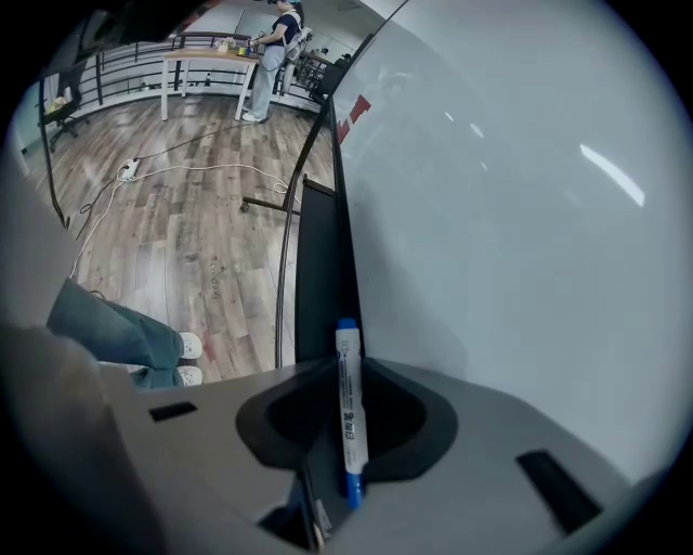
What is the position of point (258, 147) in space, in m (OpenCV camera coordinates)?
(-0.945, -1.338, 1.304)

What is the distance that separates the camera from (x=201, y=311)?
66.9cm

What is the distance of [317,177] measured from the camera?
5.390ft

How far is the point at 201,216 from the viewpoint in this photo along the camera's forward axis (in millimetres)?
814

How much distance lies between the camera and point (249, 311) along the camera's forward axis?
0.813 meters

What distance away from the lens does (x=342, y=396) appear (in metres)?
0.095

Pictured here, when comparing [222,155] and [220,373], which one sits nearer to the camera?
[220,373]

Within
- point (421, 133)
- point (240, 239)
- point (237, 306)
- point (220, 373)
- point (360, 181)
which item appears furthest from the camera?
point (240, 239)

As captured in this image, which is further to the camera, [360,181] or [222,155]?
[222,155]

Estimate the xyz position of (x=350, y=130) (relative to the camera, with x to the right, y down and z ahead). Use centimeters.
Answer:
(0.1, -23.8, 21.4)

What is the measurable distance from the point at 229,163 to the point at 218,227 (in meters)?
0.719

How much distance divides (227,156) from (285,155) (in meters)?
0.607

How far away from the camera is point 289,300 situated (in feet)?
3.167

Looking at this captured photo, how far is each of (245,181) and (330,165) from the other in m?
1.201

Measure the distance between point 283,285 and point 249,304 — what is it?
43.1 centimetres

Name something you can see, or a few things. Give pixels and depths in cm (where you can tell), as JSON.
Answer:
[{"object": "black tray", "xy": [319, 260]}, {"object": "whiteboard marker", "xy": [350, 412], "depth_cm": 9.1}]

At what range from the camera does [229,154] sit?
3.551 feet

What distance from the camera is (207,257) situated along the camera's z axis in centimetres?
77.1
